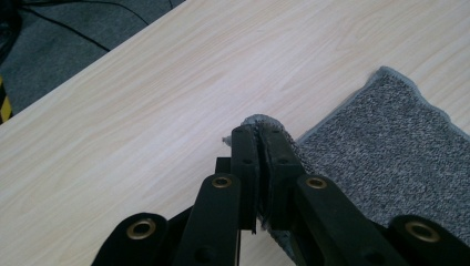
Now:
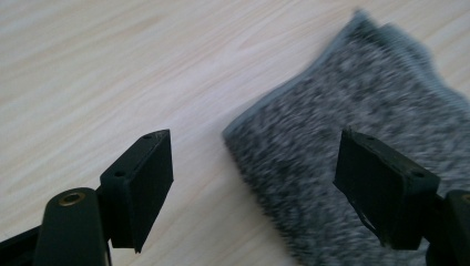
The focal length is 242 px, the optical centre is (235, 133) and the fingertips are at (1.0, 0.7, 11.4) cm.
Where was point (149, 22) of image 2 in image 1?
[217, 77]
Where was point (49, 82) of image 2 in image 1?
[156, 124]
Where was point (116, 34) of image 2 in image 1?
[196, 87]
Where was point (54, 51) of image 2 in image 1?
[156, 103]
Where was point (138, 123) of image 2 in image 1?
[219, 147]
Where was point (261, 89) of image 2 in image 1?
[300, 117]
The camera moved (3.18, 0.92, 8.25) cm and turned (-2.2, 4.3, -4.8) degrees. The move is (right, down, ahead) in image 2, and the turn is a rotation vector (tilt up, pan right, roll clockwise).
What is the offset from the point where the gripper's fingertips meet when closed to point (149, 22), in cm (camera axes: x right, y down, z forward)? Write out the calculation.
Same point in image 1: (217, 77)
Lens distortion: small
With the camera's turn undone = (217, 77) rotated by (2.2, -4.3, 4.8) degrees = (204, 65)
Shift in x = 204 - 149 = 55 px
Pixels from centre = 204 - 235 = -31 px
Depth = (focal length * move right - pixels from centre * move ahead) / shift = (242 * 3.18 - (-31) * 8.25) / 55 = (769.56 - (-255.75)) / 55 = 1025.31 / 55 = 18.6 cm
Right of the camera = (x - centre x) * depth / focal length = (149 - 235) * 18.6 / 242 = -6.6 cm
Down from the camera = (y - centre y) * depth / focal length = (22 - 133) * 18.6 / 242 = -8.5 cm
Offset = (right, down, depth) - fingertips = (-6.6, -8.5, 18.6) - (1.0, 0.7, 11.4) = (-7.6, -9.2, 7.2) cm
Between the fingers? no
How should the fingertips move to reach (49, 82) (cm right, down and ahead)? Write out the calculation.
Same point in image 1: (156, 124)
Lens distortion: small
With the camera's turn undone = (156, 124) rotated by (2.2, -4.3, 4.8) degrees = (137, 107)
Shift in x = 137 - 49 = 88 px
Pixels from centre = 137 - 235 = -98 px
Depth = (focal length * move right - pixels from centre * move ahead) / shift = (242 * 3.18 - (-98) * 8.25) / 88 = (769.56 - (-808.5)) / 88 = 1578.06 / 88 = 17.9 cm
Right of the camera: about -13.9 cm
Down from the camera: about -3.8 cm
Offset = (right, down, depth) - fingertips = (-13.9, -3.8, 17.9) - (1.0, 0.7, 11.4) = (-14.9, -4.5, 6.5) cm
Between the fingers? no
